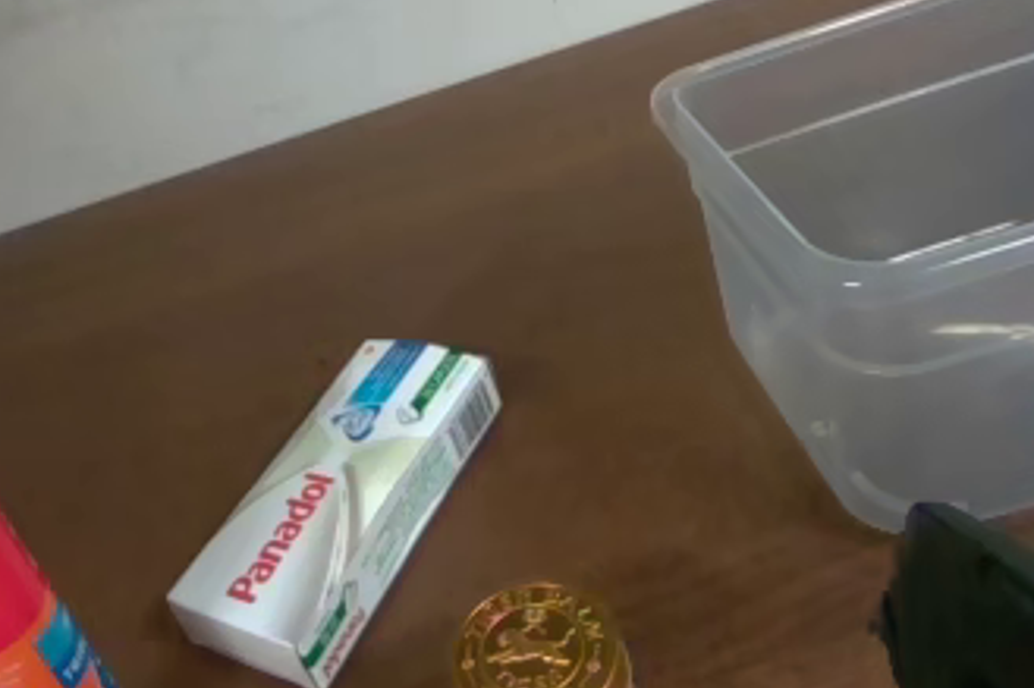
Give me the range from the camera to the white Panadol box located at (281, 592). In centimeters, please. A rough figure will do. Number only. 29
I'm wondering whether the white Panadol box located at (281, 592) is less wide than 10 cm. Yes
